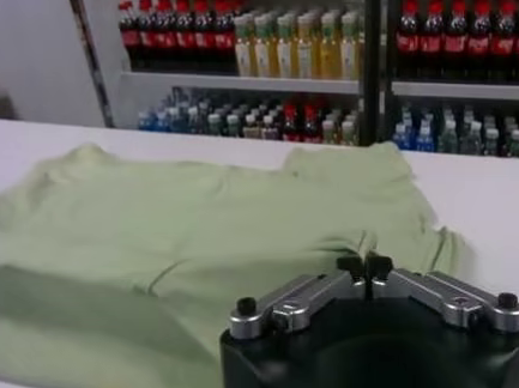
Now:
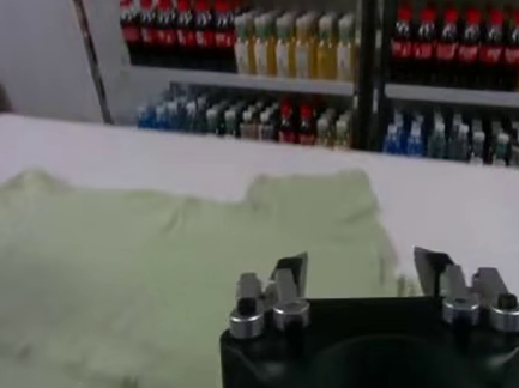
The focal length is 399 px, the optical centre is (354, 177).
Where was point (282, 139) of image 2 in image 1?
[286, 140]
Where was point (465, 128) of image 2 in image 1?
[477, 125]
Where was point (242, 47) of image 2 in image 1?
[243, 47]
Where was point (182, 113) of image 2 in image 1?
[184, 117]
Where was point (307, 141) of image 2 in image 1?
[313, 142]
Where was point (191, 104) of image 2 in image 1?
[193, 109]
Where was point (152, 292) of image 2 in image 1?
[124, 311]
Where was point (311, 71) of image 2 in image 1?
[314, 70]
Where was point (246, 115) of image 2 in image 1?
[249, 118]
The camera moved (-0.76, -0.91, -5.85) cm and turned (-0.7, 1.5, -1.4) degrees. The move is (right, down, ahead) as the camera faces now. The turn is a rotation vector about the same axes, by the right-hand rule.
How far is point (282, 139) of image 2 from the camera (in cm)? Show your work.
Match in image 1: (286, 140)
Lens distortion: small
Corrected for the turn = (286, 140) rotated by (0.7, -1.5, 1.4) degrees = (276, 133)
Disparity in x = 276 − 282 = -6 px, too small to triangulate
Depth by eye ≈ 148.1 cm
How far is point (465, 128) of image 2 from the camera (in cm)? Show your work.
Match in image 1: (477, 125)
Lens distortion: small
Corrected for the turn = (477, 125) rotated by (0.7, -1.5, 1.4) degrees = (467, 123)
Disparity in y = 123 − 128 = -5 px, too small to triangulate
Depth by eye ≈ 136.6 cm
